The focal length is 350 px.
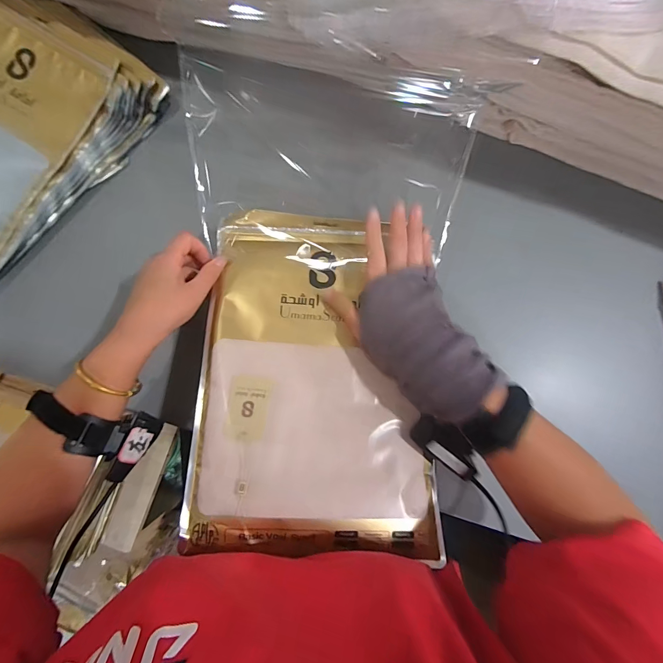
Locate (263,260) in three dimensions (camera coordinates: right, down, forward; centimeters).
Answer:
(-7.8, -8.1, 40.3)

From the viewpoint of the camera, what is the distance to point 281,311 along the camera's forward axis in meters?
0.38

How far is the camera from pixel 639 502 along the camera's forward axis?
1.608ft

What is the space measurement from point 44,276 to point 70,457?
28.0cm

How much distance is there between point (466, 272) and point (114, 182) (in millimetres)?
601

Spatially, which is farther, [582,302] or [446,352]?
[582,302]

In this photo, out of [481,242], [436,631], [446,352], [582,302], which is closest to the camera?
[436,631]

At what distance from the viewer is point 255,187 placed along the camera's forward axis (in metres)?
0.49

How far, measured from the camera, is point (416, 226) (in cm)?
39.2

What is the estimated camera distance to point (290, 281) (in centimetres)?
39.5

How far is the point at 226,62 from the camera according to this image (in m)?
0.43

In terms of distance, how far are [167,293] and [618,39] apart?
1.546 ft

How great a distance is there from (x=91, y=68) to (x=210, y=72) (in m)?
0.17

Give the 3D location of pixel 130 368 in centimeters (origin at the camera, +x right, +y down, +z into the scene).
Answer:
(-20.1, 3.7, 34.4)

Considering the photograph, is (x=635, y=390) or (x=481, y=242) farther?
(x=481, y=242)

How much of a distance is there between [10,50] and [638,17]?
710 millimetres

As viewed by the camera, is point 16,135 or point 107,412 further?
point 16,135

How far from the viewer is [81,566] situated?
67.0 cm

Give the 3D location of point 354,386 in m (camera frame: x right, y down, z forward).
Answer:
(0.023, 0.059, 0.374)

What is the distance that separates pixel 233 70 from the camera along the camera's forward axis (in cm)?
43.6

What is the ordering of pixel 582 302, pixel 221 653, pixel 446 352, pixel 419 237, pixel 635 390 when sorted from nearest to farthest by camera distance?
pixel 221 653 → pixel 446 352 → pixel 419 237 → pixel 635 390 → pixel 582 302

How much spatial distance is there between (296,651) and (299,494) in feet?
0.45

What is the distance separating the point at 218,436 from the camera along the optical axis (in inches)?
13.24
